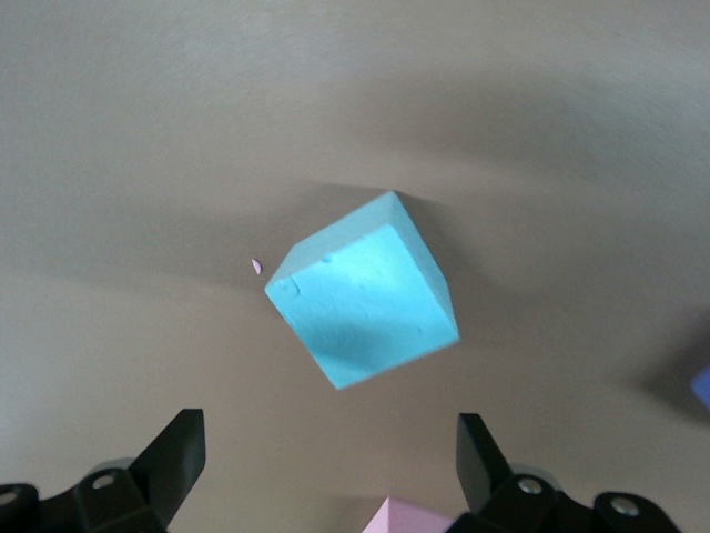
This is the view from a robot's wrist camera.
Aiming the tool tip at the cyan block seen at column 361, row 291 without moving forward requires 1.1 centimeters to the right and 5.3 centimeters up.
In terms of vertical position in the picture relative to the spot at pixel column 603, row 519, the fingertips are further up.
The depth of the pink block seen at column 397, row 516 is 29.8 centimeters.
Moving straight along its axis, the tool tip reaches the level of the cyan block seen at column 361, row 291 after 1.4 centimeters.
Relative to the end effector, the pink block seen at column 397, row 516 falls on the right.
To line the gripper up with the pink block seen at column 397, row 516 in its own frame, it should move 3.7 centimeters to the right and 12.0 centimeters down.
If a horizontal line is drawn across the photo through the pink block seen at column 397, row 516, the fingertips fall above it.
